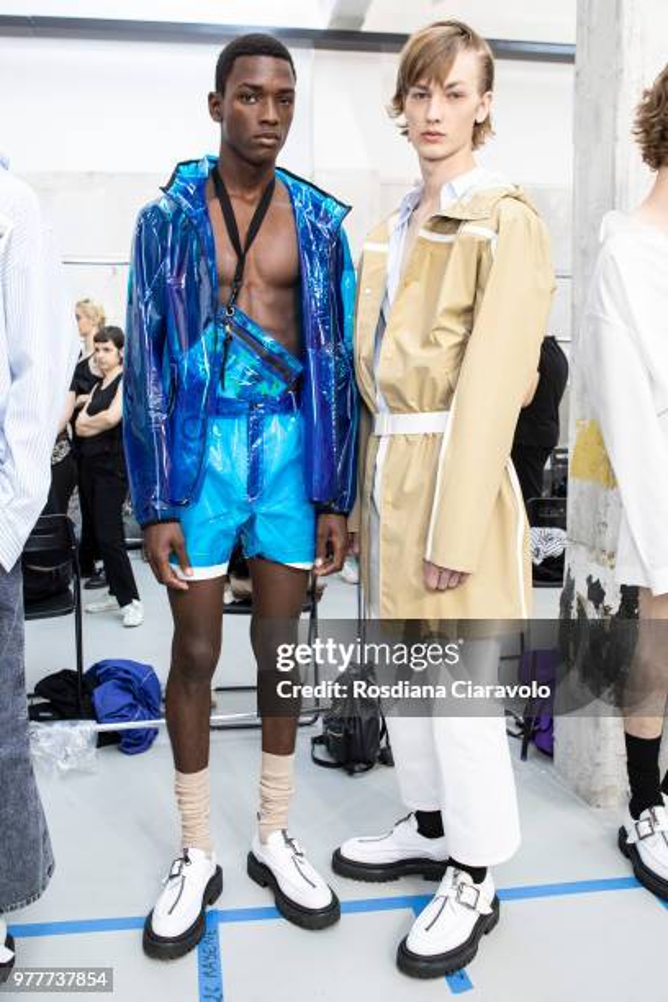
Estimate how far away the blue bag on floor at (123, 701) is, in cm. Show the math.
Edges: (123, 659), (123, 754)
Real size across the view ≈ 32.8 cm
Size in the image = 754 - 659 = 95 px
Focal length ≈ 880 px
Depth = focal length * real size / size in the image = 880 * 32.8 / 95 = 303.8 cm
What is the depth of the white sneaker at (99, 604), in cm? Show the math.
Edges: (84, 609), (118, 604)
Real size across the view ≈ 20.0 cm
Size in the image = sqrt((118 - 84)^2 + (609 - 604)^2) = 34 px
Depth = focal length * real size / size in the image = 880 * 20.0 / 34 = 517.6 cm
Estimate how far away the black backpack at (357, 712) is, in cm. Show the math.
Edges: (351, 662), (351, 775)
Real size across the view ≈ 36.1 cm
Size in the image = 775 - 662 = 113 px
Depth = focal length * real size / size in the image = 880 * 36.1 / 113 = 281.1 cm
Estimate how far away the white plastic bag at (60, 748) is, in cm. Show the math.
Edges: (30, 749), (97, 749)
Real size across the view ≈ 21.6 cm
Size in the image = 97 - 30 = 67 px
Depth = focal length * real size / size in the image = 880 * 21.6 / 67 = 283.7 cm
